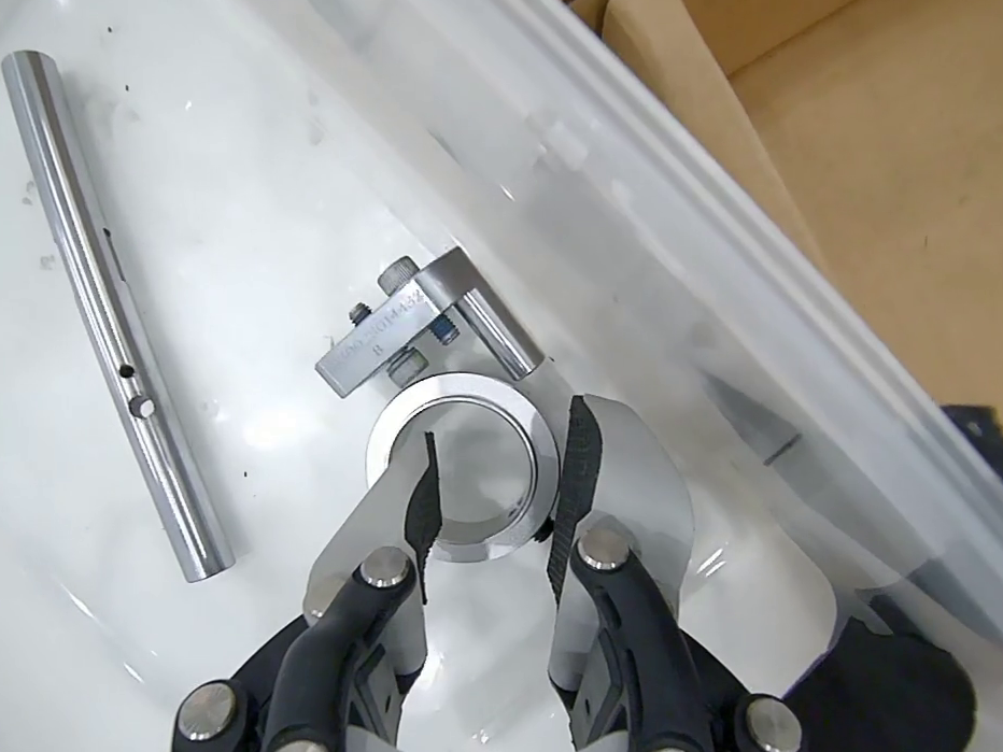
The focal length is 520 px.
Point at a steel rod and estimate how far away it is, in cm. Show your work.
Pixel: (112, 304)
Endpoints: (18, 52), (208, 577)
Apparent span = sqrt((208 - 18)**2 + (577 - 52)**2) = 558 px
Physical span ~ 15.3 cm
Depth = focal length * physical span / apparent span = 520 * 15.3 / 558 = 14.3 cm
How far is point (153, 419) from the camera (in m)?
0.145
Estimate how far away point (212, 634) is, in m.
0.164
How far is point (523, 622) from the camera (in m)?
0.149
